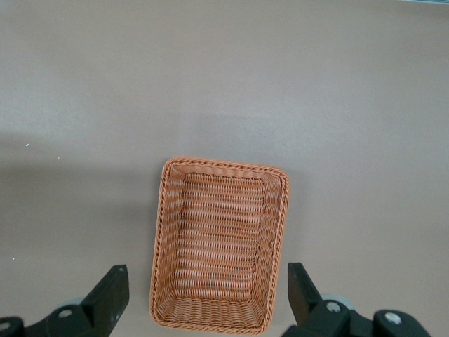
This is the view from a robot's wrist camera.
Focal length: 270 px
The forward offset of the basket at pixel column 222, row 210 from the gripper's fingertips along the gripper's axis is 40.0 cm.
The lateral move that lines the hand up with the basket at pixel column 222, row 210 is 0.6 cm to the right.
